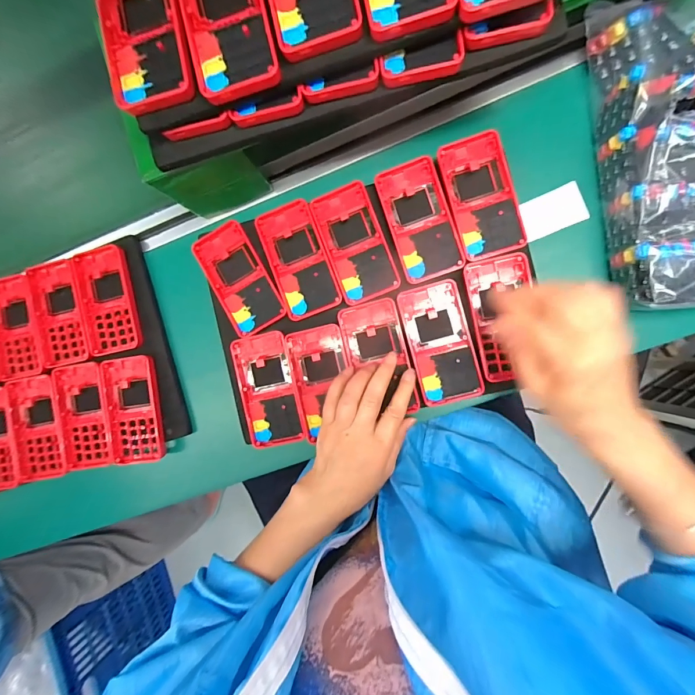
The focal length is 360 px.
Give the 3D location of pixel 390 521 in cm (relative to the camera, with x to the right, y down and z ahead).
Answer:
(3.9, 15.9, 33.3)

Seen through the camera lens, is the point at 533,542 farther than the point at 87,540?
No

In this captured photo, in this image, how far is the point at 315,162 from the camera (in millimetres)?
433

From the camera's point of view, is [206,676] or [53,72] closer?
[206,676]

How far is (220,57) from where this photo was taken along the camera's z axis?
0.901 ft

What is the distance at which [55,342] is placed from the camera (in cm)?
44.1

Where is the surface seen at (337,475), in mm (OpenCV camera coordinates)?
(-10, 121, 347)

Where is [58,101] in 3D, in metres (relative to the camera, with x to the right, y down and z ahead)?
(-0.501, -0.427, 0.631)

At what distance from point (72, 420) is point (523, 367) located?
49.3cm

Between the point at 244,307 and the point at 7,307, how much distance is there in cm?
31.1

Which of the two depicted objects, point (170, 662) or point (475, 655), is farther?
point (170, 662)

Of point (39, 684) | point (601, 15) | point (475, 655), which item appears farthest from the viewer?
point (39, 684)

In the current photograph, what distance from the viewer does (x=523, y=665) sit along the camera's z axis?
194 mm

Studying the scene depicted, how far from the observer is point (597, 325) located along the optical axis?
0.858 feet

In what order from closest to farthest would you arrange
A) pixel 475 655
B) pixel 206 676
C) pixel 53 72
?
pixel 475 655 < pixel 206 676 < pixel 53 72

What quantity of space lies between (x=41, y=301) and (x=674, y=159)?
0.678 metres

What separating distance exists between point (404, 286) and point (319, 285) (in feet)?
0.296

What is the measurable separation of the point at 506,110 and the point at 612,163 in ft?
0.441

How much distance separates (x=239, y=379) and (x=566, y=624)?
0.339 meters

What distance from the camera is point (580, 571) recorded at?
15.41 inches

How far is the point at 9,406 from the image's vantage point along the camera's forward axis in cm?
44.3

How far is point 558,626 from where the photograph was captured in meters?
0.230

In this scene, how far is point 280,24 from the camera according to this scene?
0.265 metres
